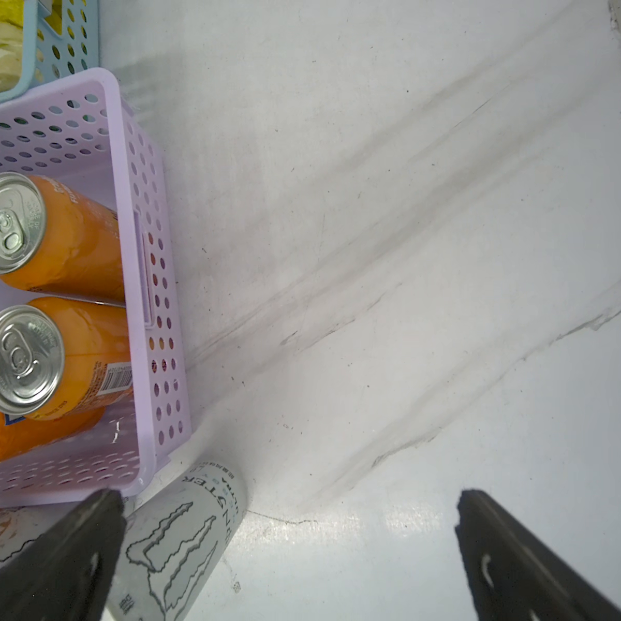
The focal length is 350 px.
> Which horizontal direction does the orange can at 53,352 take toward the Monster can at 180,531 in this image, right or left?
right
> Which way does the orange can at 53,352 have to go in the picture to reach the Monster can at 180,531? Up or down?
down
